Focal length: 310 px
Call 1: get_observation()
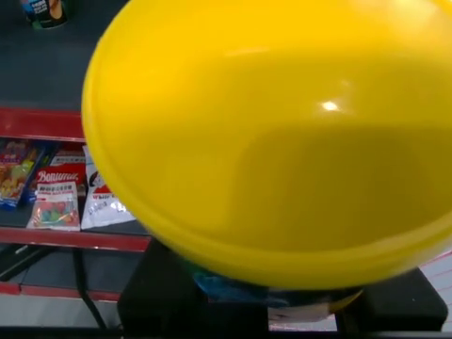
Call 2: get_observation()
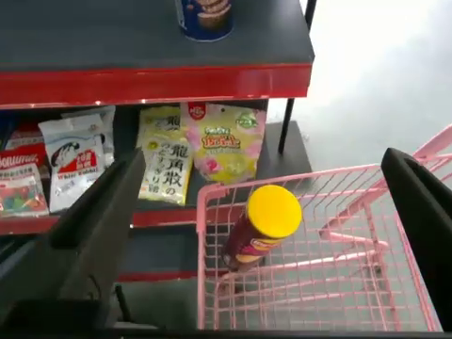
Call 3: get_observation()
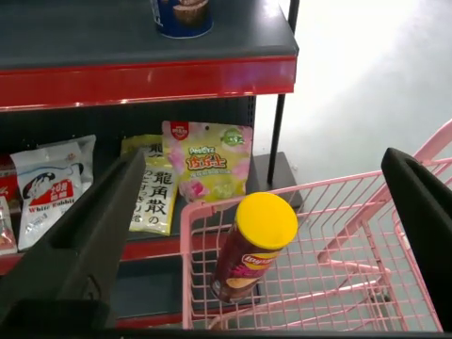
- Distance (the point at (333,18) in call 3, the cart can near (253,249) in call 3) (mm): 2326
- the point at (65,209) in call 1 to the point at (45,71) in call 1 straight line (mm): 420
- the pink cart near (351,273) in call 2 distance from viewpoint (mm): 1062
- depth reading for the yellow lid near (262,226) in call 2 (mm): 365
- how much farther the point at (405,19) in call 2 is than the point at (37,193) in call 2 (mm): 1120
